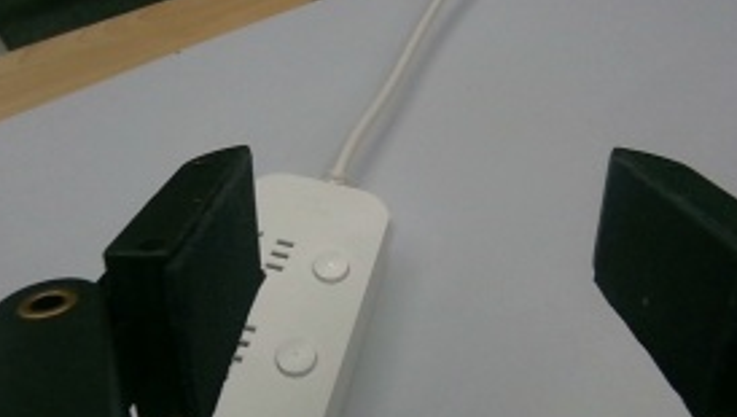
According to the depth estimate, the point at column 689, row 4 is 46.9cm from the camera.
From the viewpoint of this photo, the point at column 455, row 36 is 42.3cm away.
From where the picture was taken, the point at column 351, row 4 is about 44.8cm away.
